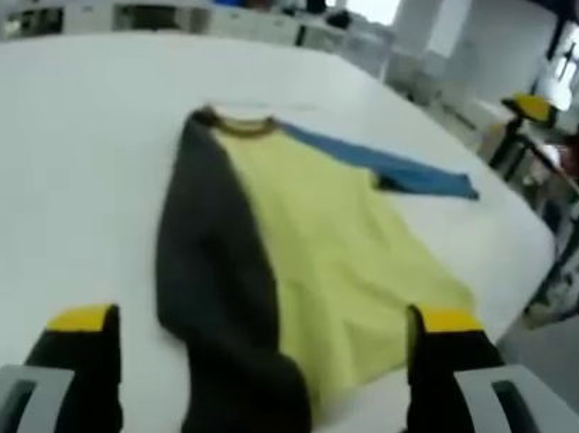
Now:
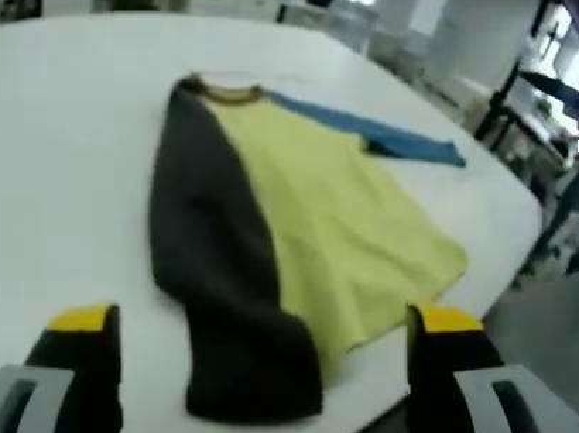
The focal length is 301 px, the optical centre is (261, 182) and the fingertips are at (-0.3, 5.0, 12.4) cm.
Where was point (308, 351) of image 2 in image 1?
[301, 395]
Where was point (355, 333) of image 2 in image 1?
[348, 378]
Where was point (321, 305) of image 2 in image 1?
[317, 352]
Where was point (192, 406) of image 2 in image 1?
out of view
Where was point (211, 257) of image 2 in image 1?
[213, 300]
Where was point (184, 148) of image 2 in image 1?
[194, 183]
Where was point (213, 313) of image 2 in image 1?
[214, 358]
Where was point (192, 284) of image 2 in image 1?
[194, 326]
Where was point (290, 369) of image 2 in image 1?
[282, 411]
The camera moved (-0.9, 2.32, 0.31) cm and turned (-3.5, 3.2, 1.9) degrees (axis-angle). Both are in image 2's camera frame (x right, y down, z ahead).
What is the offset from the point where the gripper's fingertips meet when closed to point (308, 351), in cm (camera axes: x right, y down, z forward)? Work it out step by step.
Same point in image 1: (301, 395)
Lens distortion: too large to triangulate
Depth by eye ≈ 17.8 cm
Right of the camera ≈ 3.2 cm
Down from the camera ≈ 11.4 cm
Offset = (right, down, depth) - fingertips = (3.2, 11.4, 17.8) - (-0.3, 5.0, 12.4) = (3.5, 6.4, 5.4) cm
Between the fingers? no
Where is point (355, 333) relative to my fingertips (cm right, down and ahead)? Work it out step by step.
Same point in image 1: (348, 378)
Lens distortion: too large to triangulate
Depth by eye ≈ 17.0 cm
Right of the camera ≈ 6.1 cm
Down from the camera ≈ 9.8 cm
Offset = (right, down, depth) - fingertips = (6.1, 9.8, 17.0) - (-0.3, 5.0, 12.4) = (6.4, 4.8, 4.6) cm
Between the fingers? no
